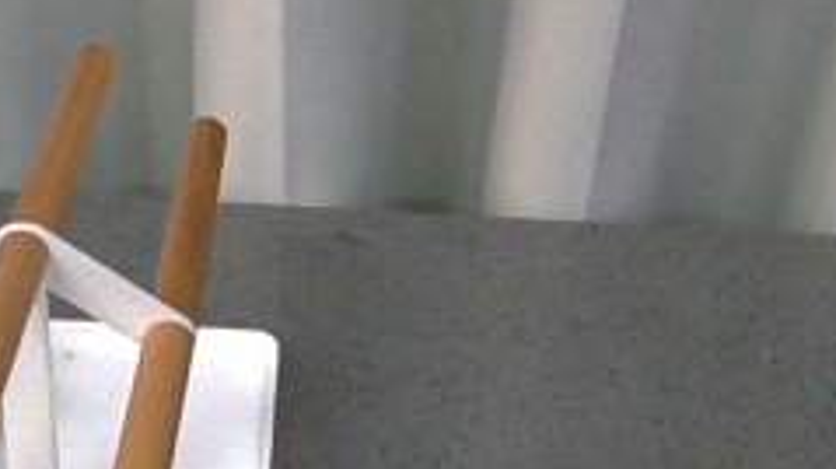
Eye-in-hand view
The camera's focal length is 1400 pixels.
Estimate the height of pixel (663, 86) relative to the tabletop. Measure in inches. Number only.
2.8
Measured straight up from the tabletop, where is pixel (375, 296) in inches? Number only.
0.0
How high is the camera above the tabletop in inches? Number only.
14.1
